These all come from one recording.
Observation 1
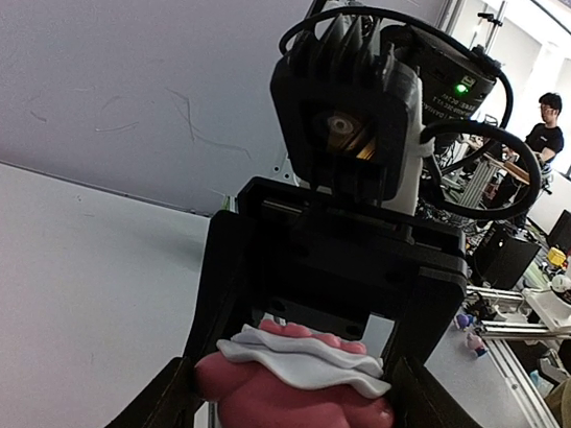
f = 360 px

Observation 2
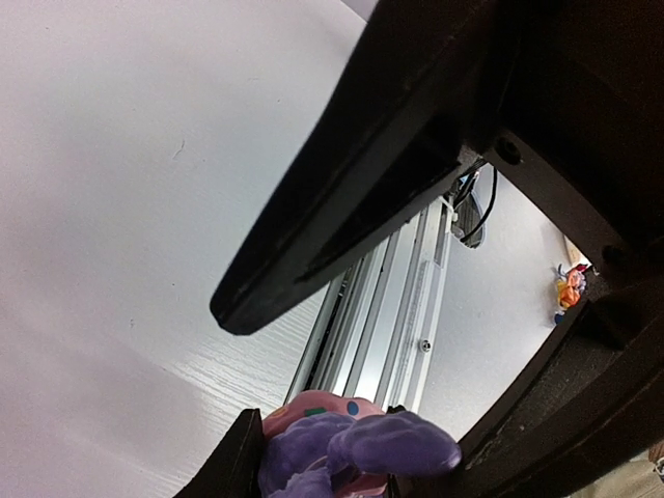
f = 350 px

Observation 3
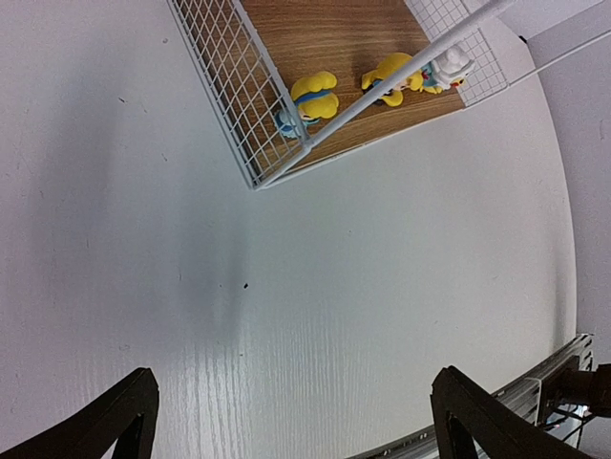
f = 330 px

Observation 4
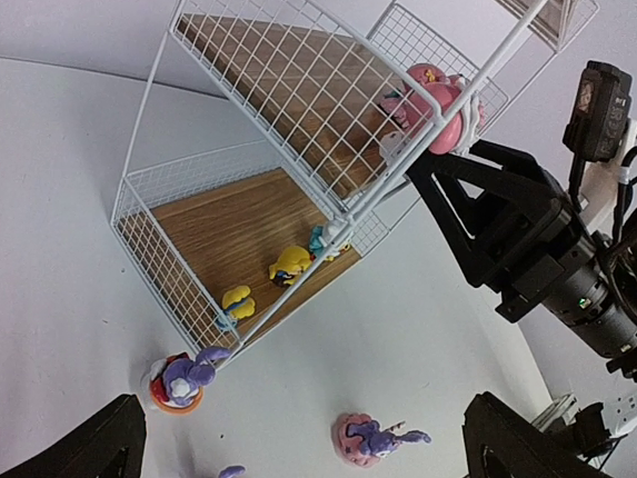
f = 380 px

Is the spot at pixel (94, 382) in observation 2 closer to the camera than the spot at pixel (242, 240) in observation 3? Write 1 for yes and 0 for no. 1
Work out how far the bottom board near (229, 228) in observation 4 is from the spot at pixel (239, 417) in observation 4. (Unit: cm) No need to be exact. about 23 centimetres
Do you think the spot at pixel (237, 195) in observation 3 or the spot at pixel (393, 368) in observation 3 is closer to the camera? the spot at pixel (237, 195) in observation 3
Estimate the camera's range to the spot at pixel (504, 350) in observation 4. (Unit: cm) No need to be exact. about 66 centimetres
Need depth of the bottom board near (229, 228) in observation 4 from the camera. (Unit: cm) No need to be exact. about 46 centimetres
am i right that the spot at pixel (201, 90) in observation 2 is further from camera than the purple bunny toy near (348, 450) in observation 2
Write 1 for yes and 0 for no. 1
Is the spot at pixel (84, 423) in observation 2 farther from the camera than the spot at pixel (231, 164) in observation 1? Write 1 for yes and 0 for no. 0
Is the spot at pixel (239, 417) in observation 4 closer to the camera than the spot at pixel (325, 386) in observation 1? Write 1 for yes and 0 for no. 0
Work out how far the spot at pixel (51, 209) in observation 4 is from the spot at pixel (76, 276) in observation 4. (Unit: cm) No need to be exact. about 9 centimetres
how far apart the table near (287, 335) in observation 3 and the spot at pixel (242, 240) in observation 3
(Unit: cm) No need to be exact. about 7 centimetres
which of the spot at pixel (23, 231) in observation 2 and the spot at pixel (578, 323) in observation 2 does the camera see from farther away the spot at pixel (23, 231) in observation 2
